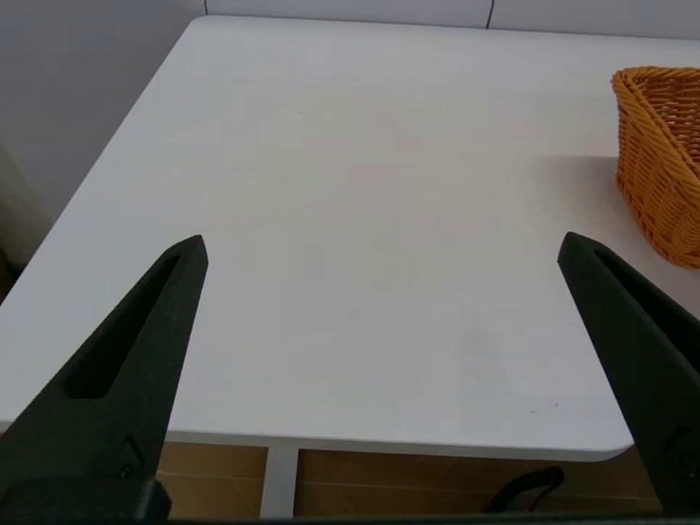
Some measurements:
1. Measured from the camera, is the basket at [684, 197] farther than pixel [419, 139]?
no
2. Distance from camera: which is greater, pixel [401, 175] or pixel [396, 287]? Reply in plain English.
Pixel [401, 175], it's more distant.
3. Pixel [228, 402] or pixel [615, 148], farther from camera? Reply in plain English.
Pixel [615, 148] sits farther back.
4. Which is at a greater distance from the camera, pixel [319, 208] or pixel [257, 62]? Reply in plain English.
It's pixel [257, 62].
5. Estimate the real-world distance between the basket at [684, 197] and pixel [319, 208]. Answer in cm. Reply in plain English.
Just about 27.1 cm.
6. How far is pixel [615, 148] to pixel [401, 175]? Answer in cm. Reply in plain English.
Somewhere around 23.7 cm.
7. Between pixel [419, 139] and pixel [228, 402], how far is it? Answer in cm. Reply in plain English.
Estimated: 32.2 cm.
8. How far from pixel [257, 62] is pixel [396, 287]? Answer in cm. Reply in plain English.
The distance is about 38.0 cm.
